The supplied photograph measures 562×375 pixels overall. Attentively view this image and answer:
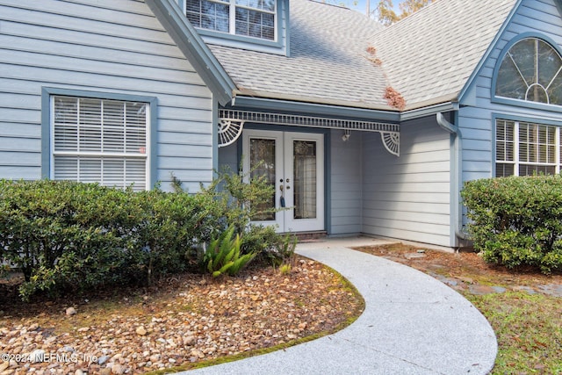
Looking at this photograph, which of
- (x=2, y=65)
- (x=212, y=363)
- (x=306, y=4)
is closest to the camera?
(x=212, y=363)

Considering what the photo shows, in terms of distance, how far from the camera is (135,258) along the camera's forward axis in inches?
166

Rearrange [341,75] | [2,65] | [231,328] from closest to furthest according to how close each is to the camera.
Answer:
1. [231,328]
2. [2,65]
3. [341,75]

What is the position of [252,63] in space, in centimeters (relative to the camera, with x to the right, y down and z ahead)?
(-53, -230, 743)

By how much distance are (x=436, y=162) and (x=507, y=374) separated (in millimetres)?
5057

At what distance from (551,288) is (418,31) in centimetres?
680

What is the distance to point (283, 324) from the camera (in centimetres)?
359

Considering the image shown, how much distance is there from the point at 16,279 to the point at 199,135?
2.97 m

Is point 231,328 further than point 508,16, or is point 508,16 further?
point 508,16

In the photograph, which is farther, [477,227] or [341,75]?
[341,75]

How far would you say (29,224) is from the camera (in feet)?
11.9

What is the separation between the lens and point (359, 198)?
9.12 metres

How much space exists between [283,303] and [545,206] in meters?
4.08

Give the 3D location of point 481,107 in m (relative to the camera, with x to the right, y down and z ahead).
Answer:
(3.73, -1.49, 7.43)

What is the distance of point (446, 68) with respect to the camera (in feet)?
24.4

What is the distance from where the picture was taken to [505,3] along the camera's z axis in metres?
7.46

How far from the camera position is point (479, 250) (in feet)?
23.1

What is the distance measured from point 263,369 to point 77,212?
2395 mm

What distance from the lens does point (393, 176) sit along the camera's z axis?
829 centimetres

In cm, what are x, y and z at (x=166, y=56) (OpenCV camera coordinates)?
(-167, -191, 584)

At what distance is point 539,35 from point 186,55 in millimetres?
7038

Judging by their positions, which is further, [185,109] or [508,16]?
[508,16]

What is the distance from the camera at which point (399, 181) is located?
26.8 ft
